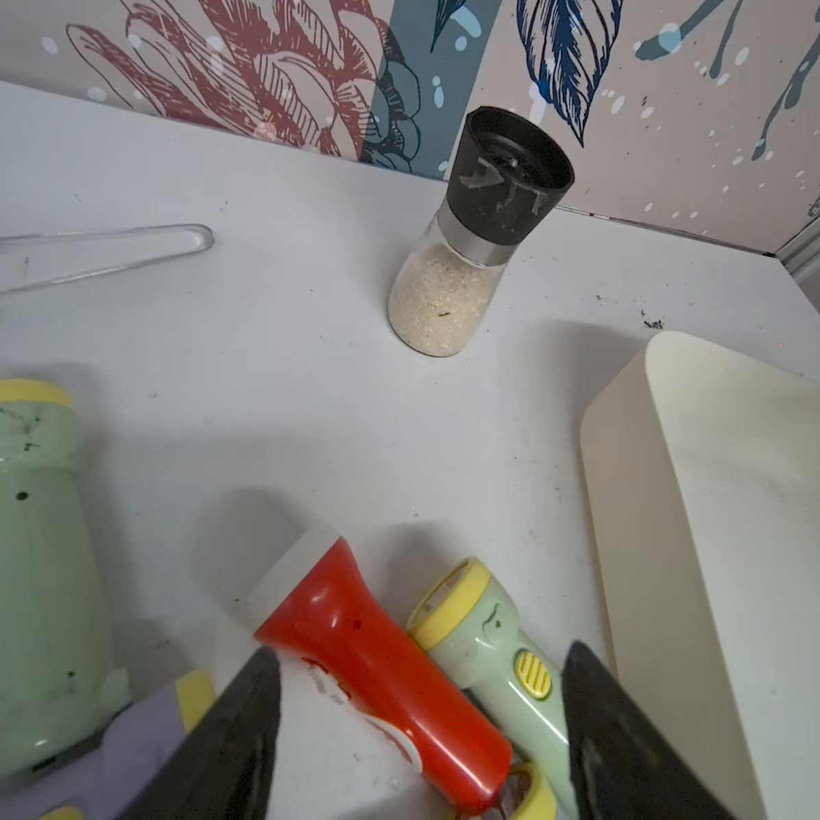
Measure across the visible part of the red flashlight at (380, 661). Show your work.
Actual size ~ 10.5 cm
Edges: (296, 586), (505, 773)
Apparent size = sqrt((505 - 296)**2 + (773 - 586)**2) = 280 px
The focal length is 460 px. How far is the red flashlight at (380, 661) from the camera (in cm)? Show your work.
Depth = focal length * actual size / apparent size = 460 * 10.5 / 280 = 17.2 cm
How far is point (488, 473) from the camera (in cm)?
28.3
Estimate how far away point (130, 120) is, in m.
0.323
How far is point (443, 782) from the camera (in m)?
0.174
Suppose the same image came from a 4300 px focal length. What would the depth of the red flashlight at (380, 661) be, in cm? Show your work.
Depth = focal length * actual size / apparent size = 4300 * 10.5 / 280 = 161.2 cm
